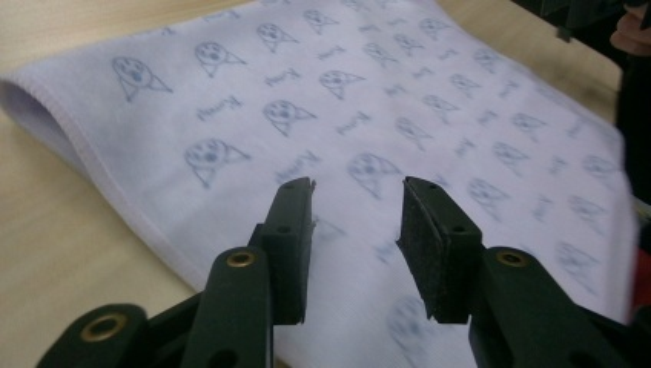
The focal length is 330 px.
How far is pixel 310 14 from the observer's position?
278 mm

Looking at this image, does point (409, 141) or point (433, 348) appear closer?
point (433, 348)

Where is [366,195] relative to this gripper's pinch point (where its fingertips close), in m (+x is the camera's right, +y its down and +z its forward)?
(0.013, 0.000, 0.071)

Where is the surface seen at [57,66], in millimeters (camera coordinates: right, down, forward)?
(-117, -51, 145)

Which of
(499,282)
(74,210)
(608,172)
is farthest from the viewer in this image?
(608,172)

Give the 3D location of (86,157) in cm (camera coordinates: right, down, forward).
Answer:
(-10.0, -1.1, 14.0)

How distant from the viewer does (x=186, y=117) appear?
0.573 feet

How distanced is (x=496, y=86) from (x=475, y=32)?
0.117m

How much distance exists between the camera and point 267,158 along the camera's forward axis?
0.180 metres

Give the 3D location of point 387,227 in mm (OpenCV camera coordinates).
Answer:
(33, 23, 174)

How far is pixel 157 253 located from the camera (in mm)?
133

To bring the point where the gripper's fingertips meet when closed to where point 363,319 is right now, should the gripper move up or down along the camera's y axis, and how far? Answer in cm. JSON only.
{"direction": "down", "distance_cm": 5.0}

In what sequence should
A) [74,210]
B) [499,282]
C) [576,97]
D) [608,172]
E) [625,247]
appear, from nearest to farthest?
[499,282] → [74,210] → [625,247] → [608,172] → [576,97]

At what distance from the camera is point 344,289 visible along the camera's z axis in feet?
0.476

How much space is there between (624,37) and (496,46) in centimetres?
10.9

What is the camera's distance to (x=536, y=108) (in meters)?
0.292

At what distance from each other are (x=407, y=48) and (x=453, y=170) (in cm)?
14.4

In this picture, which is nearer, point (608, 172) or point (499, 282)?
point (499, 282)

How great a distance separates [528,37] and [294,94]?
0.376m

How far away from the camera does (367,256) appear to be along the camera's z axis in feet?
0.522

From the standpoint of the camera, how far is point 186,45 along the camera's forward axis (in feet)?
0.639

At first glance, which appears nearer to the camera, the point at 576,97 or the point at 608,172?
the point at 608,172

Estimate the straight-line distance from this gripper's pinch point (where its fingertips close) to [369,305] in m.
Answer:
0.056

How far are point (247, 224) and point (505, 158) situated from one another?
0.189 metres

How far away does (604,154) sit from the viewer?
0.894 feet

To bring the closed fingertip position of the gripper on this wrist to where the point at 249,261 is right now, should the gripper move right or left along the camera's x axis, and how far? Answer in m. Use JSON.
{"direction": "left", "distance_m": 0.026}

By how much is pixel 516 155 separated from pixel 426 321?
0.161 meters
